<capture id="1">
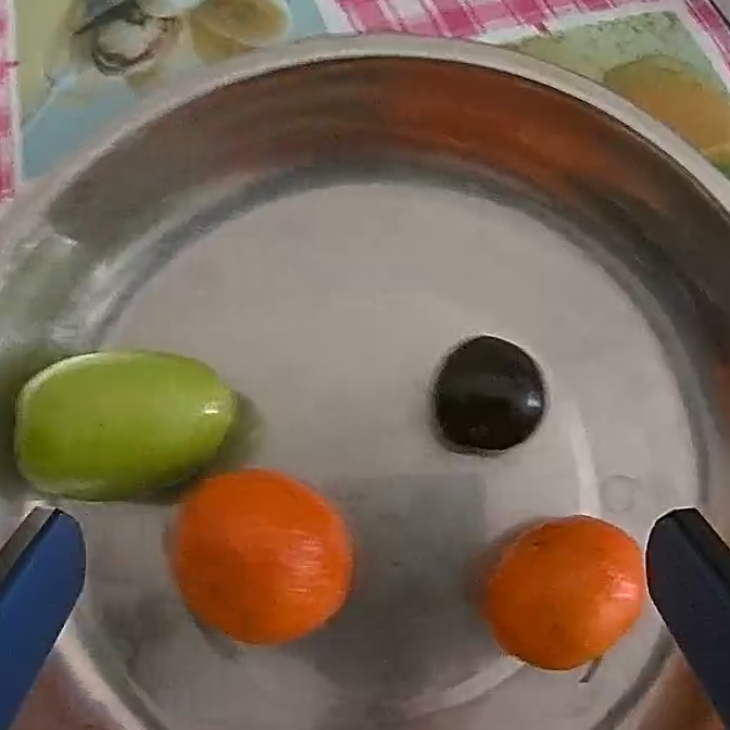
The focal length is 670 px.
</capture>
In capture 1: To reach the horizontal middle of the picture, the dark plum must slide left.
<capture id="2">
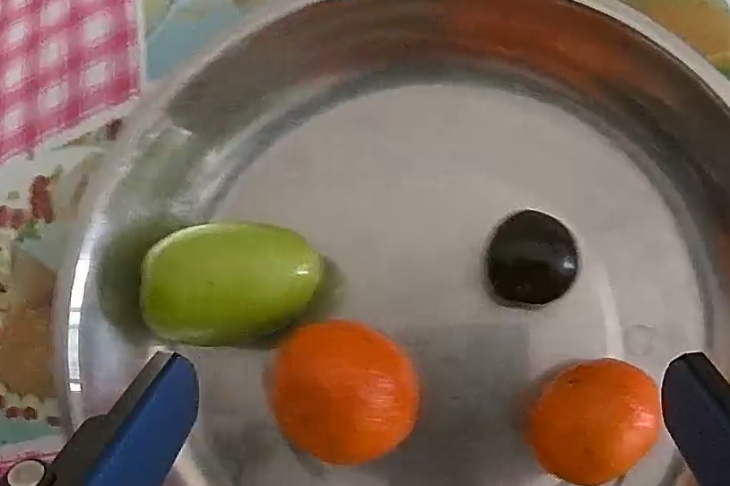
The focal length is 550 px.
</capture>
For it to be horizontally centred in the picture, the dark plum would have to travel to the left.
